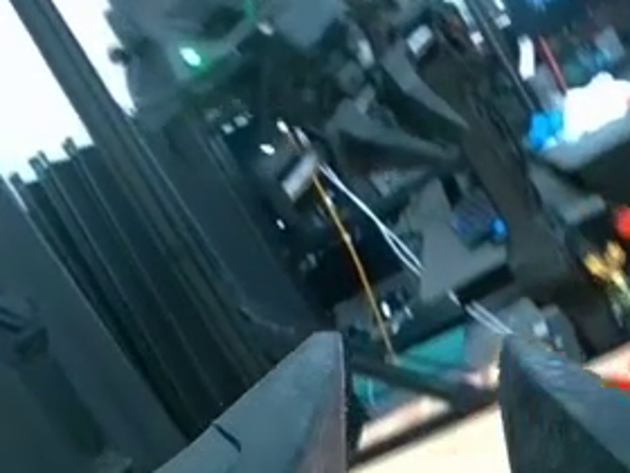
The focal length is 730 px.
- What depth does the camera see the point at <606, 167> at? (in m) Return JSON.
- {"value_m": 1.172}
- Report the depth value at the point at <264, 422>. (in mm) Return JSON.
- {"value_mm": 76}
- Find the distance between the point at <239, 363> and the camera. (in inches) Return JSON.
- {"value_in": 33.2}
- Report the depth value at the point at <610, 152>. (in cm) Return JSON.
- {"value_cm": 116.4}
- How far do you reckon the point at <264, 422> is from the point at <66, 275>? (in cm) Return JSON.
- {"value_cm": 280.4}
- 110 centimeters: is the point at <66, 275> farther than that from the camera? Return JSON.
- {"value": true}
